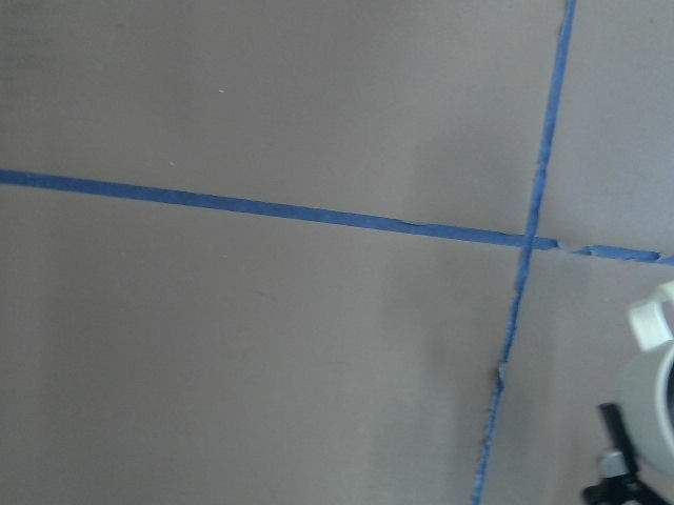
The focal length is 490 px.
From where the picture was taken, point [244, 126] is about 350 mm away.
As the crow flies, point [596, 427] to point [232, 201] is 370 mm.
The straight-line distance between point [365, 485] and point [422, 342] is 129 mm.
